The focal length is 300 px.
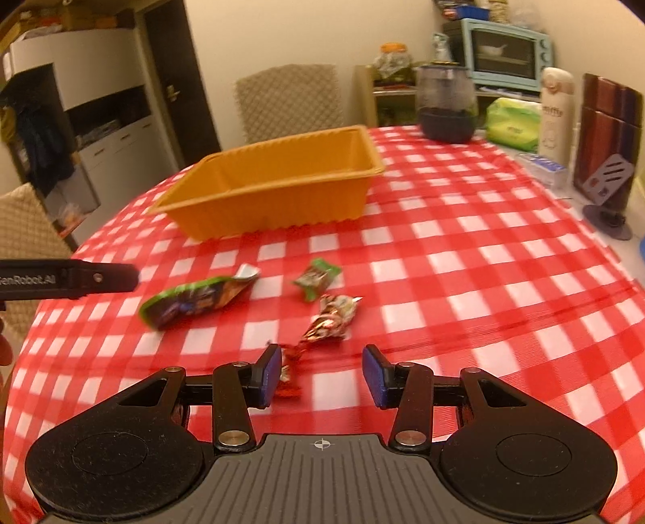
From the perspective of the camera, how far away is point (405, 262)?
0.28 m

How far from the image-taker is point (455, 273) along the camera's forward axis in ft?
0.83

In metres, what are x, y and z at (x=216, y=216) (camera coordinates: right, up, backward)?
(-0.123, 0.073, -0.333)

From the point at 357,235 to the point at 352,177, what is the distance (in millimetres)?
65

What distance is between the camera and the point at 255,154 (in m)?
0.46

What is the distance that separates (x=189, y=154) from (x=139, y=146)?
0.72 m

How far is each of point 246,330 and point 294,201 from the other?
151mm

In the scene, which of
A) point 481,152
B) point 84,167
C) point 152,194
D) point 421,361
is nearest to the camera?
point 421,361

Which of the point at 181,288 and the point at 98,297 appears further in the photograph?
the point at 98,297

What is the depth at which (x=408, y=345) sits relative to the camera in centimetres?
20.5

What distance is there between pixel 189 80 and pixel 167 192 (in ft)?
10.27

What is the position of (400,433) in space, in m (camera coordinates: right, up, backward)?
(0.017, -0.034, -0.058)

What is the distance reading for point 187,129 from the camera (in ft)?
9.25

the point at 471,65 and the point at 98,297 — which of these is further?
the point at 471,65

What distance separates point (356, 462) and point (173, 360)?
22.2cm

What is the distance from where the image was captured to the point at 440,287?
0.800ft

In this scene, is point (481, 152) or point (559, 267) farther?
point (481, 152)

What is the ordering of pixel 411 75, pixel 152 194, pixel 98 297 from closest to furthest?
pixel 98 297
pixel 152 194
pixel 411 75

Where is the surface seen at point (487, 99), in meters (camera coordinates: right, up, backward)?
(0.710, 0.770, -0.982)

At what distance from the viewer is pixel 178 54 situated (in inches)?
88.59

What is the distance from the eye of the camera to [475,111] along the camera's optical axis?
0.48 metres

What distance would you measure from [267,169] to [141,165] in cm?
272.6

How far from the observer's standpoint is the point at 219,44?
1.09 meters
